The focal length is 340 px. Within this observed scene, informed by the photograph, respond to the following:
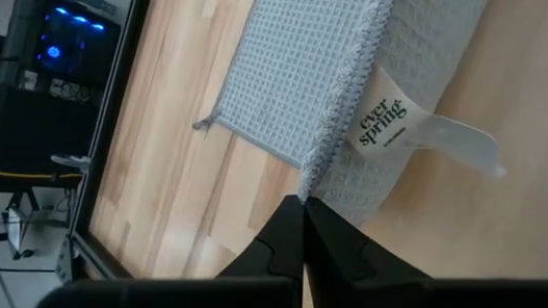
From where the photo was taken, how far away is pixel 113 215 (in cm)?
46.0

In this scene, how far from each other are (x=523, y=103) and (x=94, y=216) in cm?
52.5

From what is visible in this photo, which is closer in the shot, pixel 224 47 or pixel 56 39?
pixel 224 47

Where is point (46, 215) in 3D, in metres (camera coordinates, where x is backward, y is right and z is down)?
(-2.486, -1.706, 0.464)

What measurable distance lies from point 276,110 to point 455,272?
0.608 feet

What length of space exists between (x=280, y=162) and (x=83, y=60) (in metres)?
2.164

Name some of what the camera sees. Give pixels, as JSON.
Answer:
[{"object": "white tag", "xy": [386, 124]}]

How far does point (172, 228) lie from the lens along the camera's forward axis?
0.379 metres

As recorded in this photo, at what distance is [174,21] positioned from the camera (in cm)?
43.2

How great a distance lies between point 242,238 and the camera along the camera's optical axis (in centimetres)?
31.4

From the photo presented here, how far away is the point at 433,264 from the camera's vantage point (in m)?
0.215

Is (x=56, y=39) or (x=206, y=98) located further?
(x=56, y=39)

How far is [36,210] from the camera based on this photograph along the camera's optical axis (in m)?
2.519

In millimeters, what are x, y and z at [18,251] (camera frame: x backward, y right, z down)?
(-2542, -1966, 748)

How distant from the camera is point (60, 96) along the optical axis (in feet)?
6.612

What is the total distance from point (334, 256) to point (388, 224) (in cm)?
18.2

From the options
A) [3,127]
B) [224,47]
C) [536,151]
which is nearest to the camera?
[536,151]

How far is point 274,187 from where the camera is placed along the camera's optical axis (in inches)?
11.79
